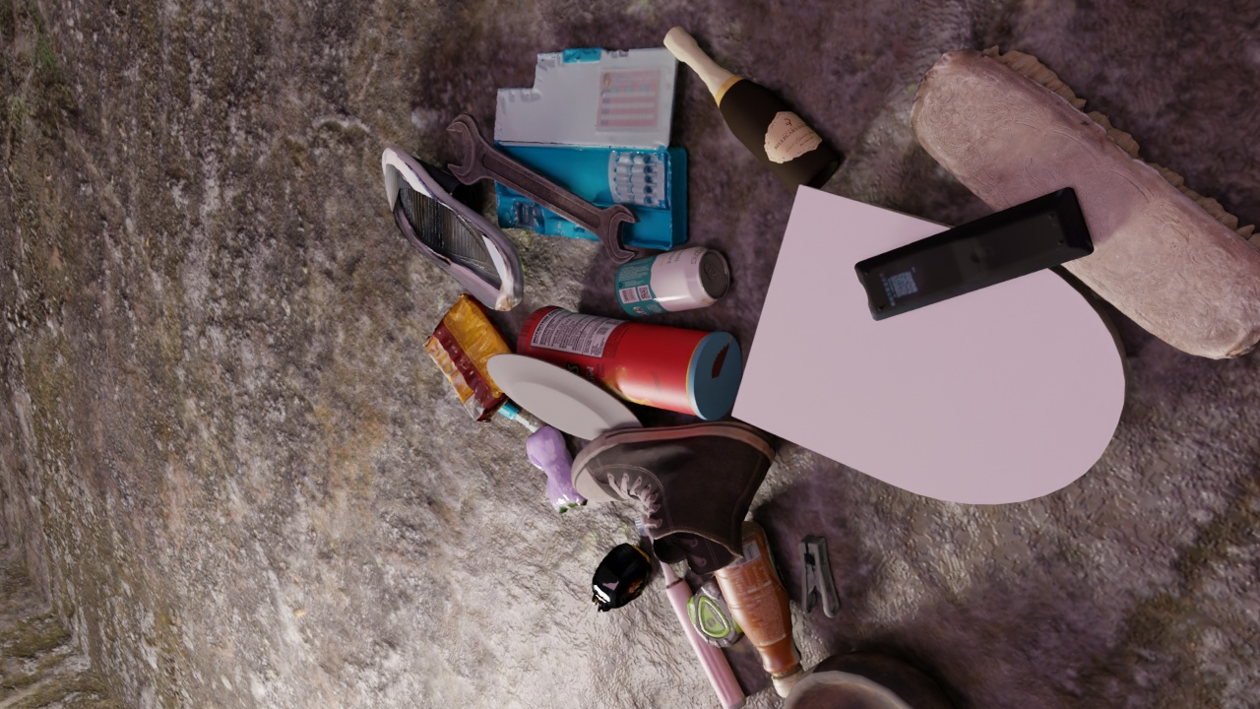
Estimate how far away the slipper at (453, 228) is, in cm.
98.7
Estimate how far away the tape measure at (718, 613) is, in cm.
91.6
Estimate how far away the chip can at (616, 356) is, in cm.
87.3
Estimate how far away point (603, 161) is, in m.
0.848
